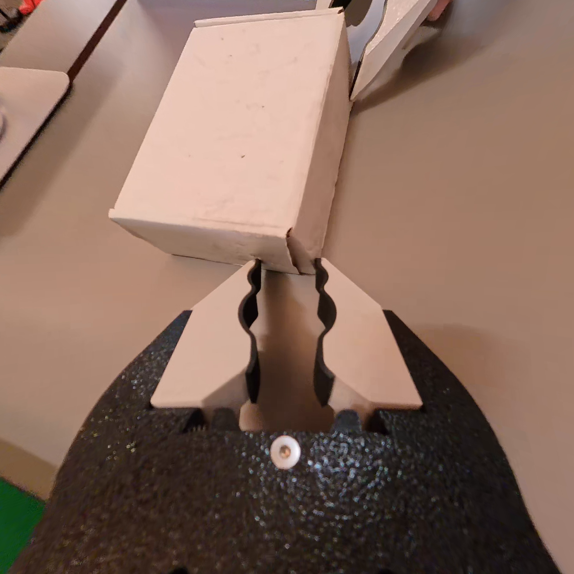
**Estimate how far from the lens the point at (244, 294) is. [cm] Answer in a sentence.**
Relative to the camera, the point at (244, 294) sits at a depth of 10.3 centimetres.

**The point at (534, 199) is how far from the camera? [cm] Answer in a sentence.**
Along the camera's viewing axis, the point at (534, 199) is 14.4 centimetres out.

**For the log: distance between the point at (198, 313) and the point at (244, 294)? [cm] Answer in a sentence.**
The distance from the point at (198, 313) to the point at (244, 294) is 2.0 centimetres.

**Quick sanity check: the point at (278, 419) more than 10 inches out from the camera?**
No.

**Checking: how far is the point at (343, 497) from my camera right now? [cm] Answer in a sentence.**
The range from the camera to the point at (343, 497) is 4.4 centimetres.

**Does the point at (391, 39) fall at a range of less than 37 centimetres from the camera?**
Yes.

